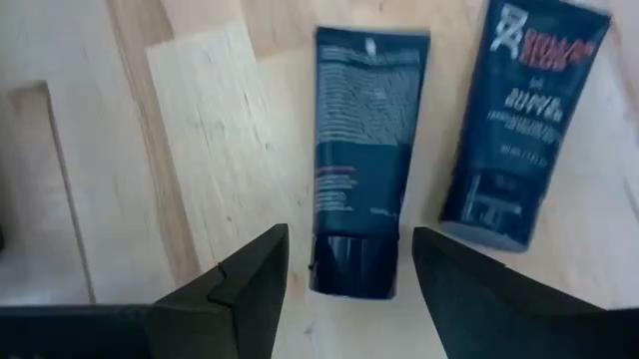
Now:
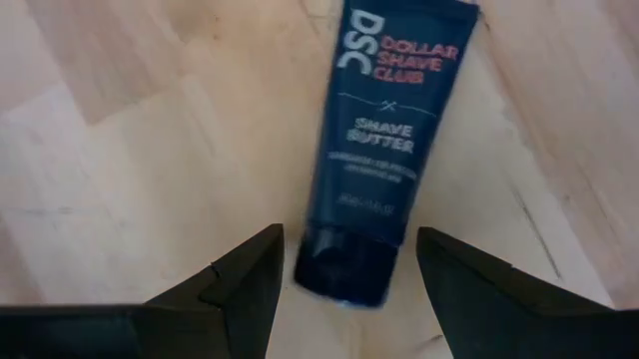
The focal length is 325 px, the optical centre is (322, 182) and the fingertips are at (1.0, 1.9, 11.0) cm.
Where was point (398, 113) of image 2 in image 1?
[543, 91]
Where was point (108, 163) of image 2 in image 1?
[267, 92]
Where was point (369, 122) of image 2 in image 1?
[523, 92]
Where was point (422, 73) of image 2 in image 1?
[563, 62]
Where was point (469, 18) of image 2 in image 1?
[602, 24]
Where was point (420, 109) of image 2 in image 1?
[563, 91]
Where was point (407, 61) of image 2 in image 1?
[549, 51]
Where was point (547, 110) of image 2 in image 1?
out of view
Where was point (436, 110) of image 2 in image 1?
[574, 95]
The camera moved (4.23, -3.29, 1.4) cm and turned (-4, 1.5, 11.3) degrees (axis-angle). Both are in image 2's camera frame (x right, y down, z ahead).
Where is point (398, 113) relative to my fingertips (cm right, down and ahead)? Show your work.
Same point in image 1: (543, 91)
Lens distortion: small
Corrected for the turn = (543, 91) rotated by (4, -1.5, -11.3) degrees = (512, 26)
Disparity in x = 512 - 398 = 114 px
Pixels from centre = 512 - 322 = 190 px
Depth = (focal length * move right - pixels from centre * move ahead) / disparity = (325 * 4.23 - 190 * 1.4) / 114 = (1374.75 - 266) / 114 = 1108.75 / 114 = 9.7 cm
Right of the camera = (x - centre x) * depth / focal length = (398 - 322) * 9.7 / 325 = 2.3 cm
Down from the camera = (y - centre y) * depth / focal length = (113 - 182) * 9.7 / 325 = -2.1 cm
From the fingertips = (right, down, depth) - fingertips = (2.3, -2.1, 9.7) - (1.0, 1.9, 11.0) = (1.3, -4.0, -1.3) cm
Between the fingers? no
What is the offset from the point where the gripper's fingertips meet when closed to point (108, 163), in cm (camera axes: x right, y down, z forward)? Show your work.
Same point in image 1: (267, 92)
Lens distortion: small
Corrected for the turn = (267, 92) rotated by (4, -1.5, -11.3) degrees = (238, 80)
Disparity in x = 238 - 108 = 130 px
Pixels from centre = 238 - 322 = -84 px
Depth = (focal length * move right - pixels from centre * move ahead) / disparity = (325 * 4.23 - (-84) * 1.4) / 130 = (1374.75 - (-117.6)) / 130 = 1492.35 / 130 = 11.5 cm
Right of the camera = (x - centre x) * depth / focal length = (108 - 322) * 11.5 / 325 = -7.6 cm
Down from the camera = (y - centre y) * depth / focal length = (163 - 182) * 11.5 / 325 = -0.7 cm
From the fingertips = (right, down, depth) - fingertips = (-7.6, -0.7, 11.5) - (1.0, 1.9, 11.0) = (-8.6, -2.6, 0.5) cm
Between the fingers? no
